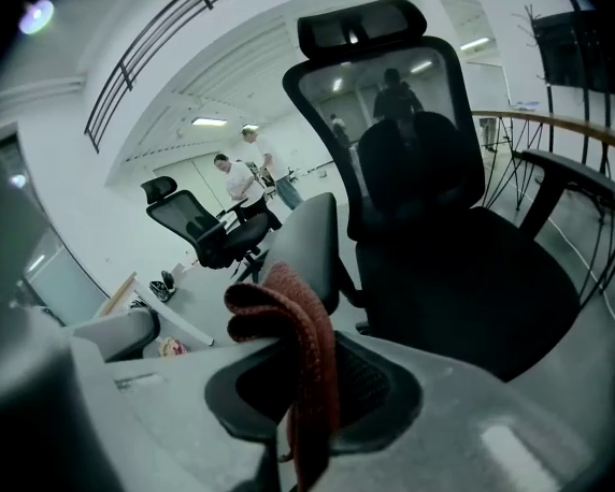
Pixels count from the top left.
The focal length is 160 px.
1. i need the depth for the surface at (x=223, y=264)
1042 millimetres
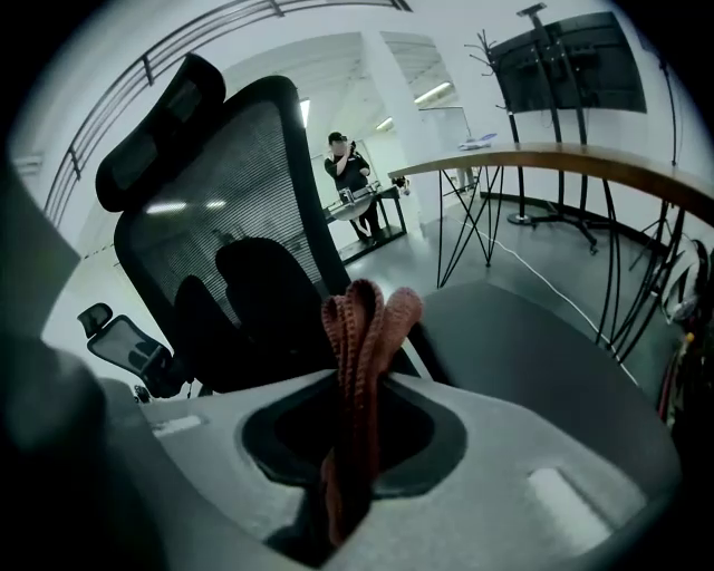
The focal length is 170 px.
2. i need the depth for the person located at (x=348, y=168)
1769 millimetres
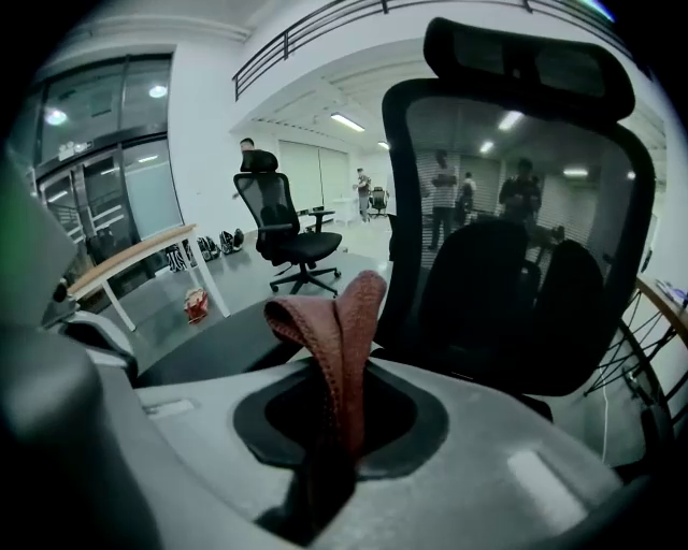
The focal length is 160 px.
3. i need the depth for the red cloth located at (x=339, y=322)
98 millimetres
